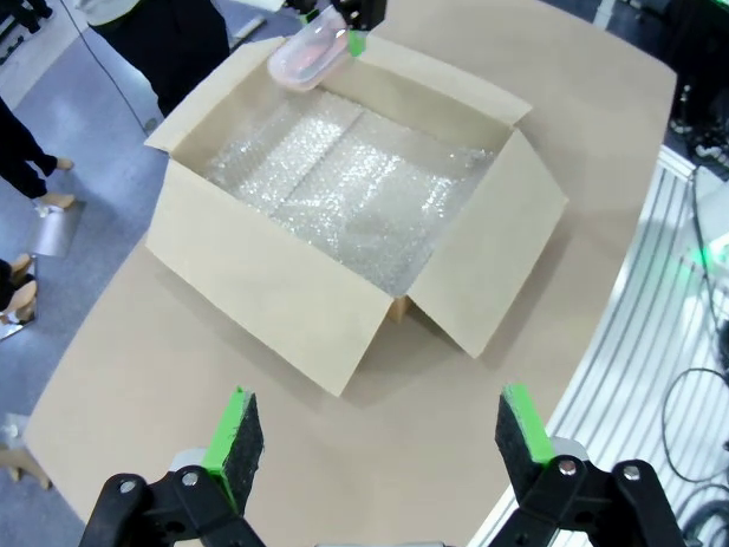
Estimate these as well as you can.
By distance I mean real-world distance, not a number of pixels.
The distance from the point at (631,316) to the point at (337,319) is 52 centimetres.
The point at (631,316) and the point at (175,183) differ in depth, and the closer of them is the point at (175,183).
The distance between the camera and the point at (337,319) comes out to 43 centimetres.
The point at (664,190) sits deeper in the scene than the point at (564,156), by 13 centimetres.
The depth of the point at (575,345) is 47 centimetres.
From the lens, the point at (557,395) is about 46 centimetres away.
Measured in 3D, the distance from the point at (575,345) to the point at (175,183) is 54 centimetres.
